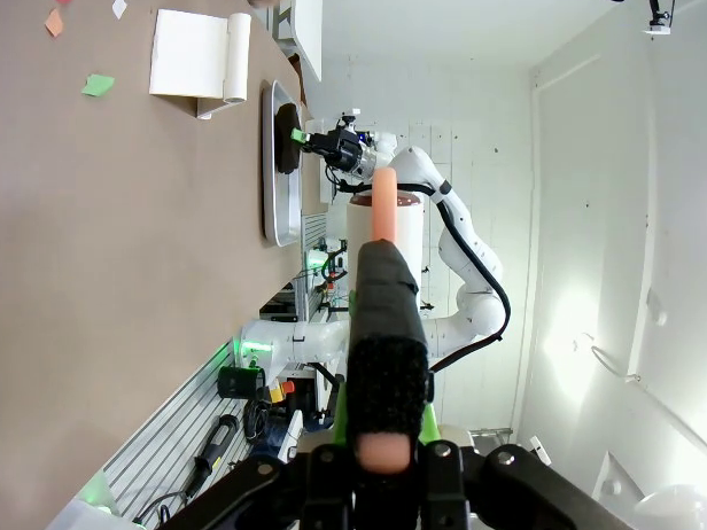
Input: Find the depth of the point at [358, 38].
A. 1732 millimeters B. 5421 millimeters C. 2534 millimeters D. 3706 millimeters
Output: D.
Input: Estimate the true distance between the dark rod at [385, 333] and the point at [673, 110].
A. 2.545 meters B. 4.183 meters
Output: A.
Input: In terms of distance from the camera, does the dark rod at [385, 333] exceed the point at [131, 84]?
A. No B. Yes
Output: A.
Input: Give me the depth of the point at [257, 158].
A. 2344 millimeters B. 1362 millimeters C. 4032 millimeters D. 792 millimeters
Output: D.
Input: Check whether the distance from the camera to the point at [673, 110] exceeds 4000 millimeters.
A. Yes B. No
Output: B.
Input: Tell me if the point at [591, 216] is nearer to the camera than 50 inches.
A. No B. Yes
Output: A.
